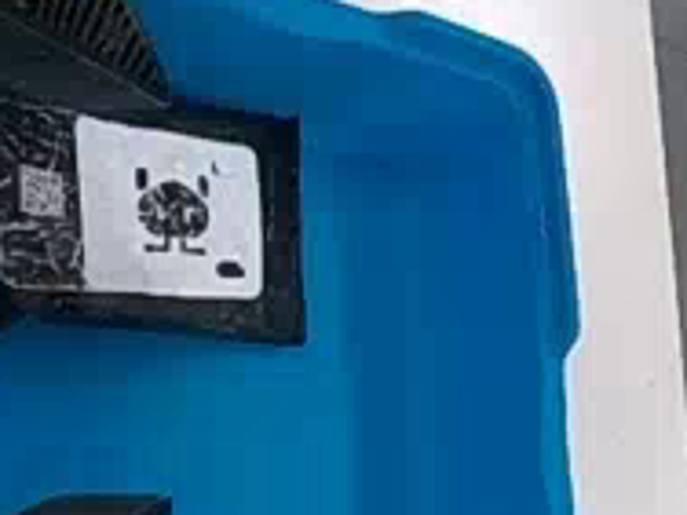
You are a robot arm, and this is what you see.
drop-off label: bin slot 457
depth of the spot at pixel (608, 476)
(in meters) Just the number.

0.407

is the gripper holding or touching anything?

the ridged finger at the top left looks to be touching or right over the dark item with the white label, but it's hard to tell if it's gripped.

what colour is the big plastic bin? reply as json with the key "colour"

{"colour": "blue"}

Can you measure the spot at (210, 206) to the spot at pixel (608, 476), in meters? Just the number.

0.261

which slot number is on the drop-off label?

slot 457

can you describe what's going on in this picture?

a camera is looking down into a plastic container with rounded corners, which sits on a pale surface. on the left there's a flat dark item with a white label that has a little round cartoon figure with legs on it. a ridged dark piece pokes in at the top left, and another dark piece shows at the bottom left.

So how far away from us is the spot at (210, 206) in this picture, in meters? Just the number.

0.285

